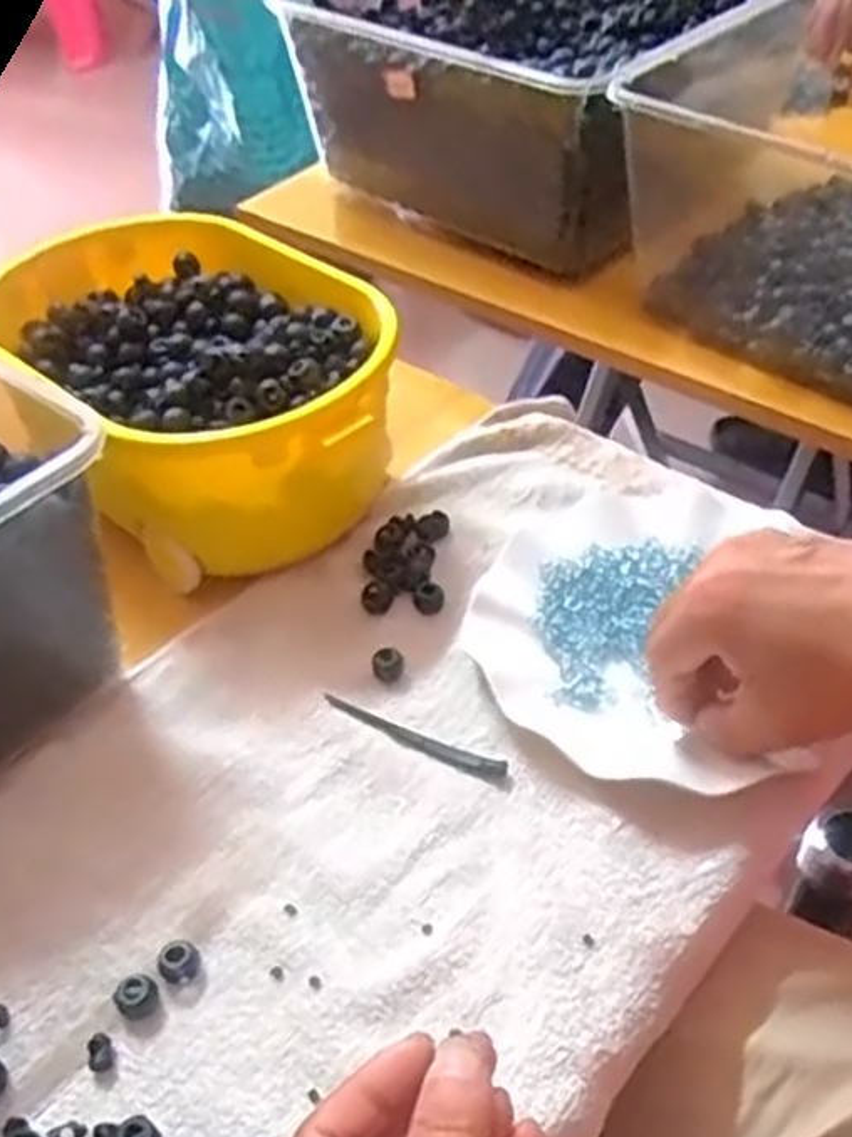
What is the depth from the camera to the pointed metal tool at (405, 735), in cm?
47.8
